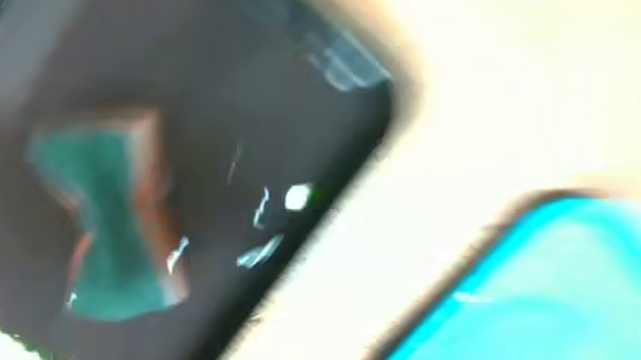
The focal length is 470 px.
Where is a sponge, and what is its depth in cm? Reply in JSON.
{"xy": [98, 164], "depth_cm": 22.4}
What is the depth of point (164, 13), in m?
0.225
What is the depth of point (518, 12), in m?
0.255
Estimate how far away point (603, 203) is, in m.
0.286
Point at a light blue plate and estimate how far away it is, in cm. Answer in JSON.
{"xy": [585, 315], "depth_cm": 29.9}
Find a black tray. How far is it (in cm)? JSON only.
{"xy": [45, 48], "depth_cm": 22.0}
